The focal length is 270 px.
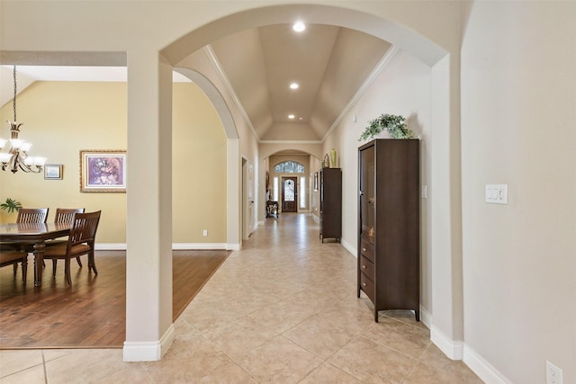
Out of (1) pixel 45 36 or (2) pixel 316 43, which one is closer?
(1) pixel 45 36

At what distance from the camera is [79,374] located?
5.88ft

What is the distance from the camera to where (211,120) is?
18.3 feet

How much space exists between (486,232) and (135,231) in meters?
2.39

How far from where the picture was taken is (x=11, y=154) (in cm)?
399

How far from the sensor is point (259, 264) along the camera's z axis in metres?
4.46

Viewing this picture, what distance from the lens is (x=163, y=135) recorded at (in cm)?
203

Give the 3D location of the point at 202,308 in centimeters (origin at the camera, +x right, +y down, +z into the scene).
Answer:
(-90, 122, 279)

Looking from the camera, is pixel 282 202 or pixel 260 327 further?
pixel 282 202

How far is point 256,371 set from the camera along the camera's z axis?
71.3 inches

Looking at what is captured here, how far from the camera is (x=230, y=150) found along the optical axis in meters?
5.52

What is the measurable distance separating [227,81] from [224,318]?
3.46 meters

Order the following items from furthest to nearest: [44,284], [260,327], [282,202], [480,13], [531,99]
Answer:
[282,202] → [44,284] → [260,327] → [480,13] → [531,99]

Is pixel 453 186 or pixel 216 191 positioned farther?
pixel 216 191

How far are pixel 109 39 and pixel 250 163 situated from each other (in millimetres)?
5390

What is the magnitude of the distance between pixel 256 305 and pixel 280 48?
3775 millimetres

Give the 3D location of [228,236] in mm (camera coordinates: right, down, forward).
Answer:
(-1243, 934, 5547)

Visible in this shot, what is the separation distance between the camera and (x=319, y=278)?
3764mm

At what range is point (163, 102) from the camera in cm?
203

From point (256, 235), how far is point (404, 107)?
213 inches

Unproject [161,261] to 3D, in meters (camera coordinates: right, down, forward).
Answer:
(-0.94, 0.52, 1.99)

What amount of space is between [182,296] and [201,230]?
8.46 ft

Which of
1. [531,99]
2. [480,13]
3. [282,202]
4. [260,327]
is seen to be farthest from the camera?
[282,202]
